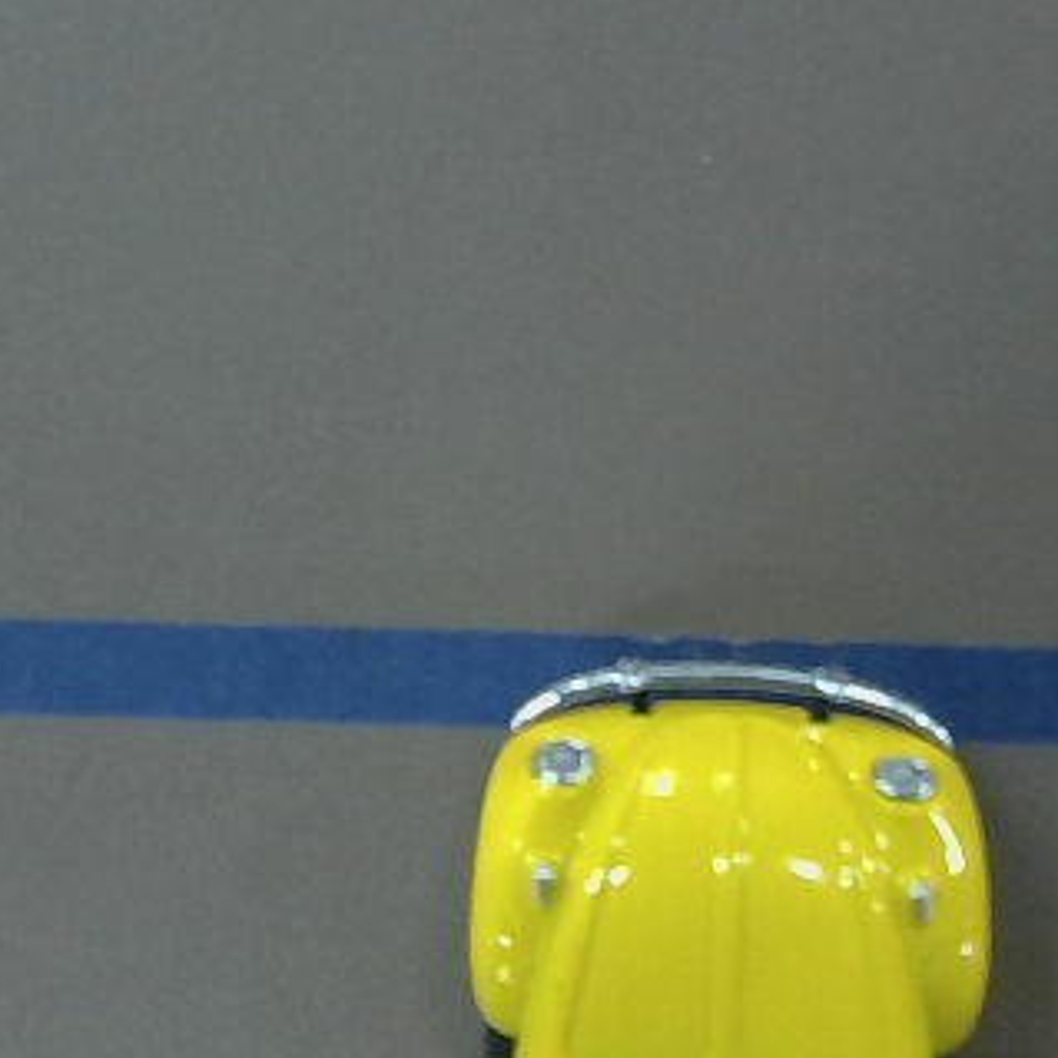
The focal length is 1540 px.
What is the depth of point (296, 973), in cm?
16.2
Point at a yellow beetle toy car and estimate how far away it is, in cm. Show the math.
Position in the image: (741, 983)
Opposite edges: (469, 951), (993, 951)
Size in the image = 993 - 469 = 524 px
Actual size ≈ 4.8 cm
Depth = focal length × actual size / size in the image = 1540 × 4.8 / 524 = 14.1 cm
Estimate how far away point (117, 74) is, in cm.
16.2
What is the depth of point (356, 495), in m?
0.162
